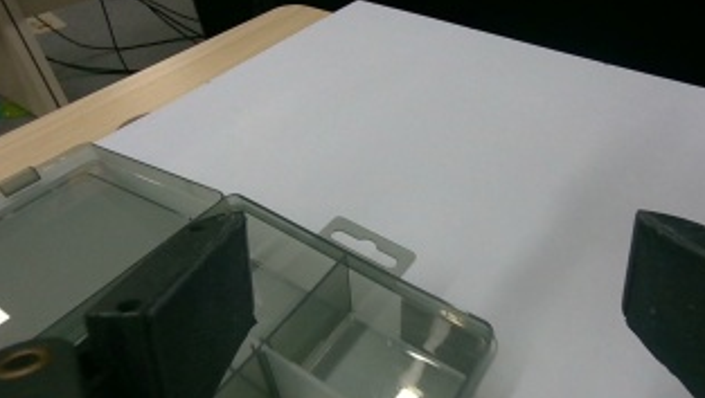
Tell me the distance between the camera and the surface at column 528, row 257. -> 24.1 centimeters.
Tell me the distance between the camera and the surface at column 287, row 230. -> 21.3 centimeters.
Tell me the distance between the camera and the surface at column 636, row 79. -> 36.7 centimeters.
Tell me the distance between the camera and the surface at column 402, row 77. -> 38.4 centimeters.
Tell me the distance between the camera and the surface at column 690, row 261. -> 7.6 centimeters.
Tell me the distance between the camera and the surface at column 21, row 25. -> 134.3 centimeters.
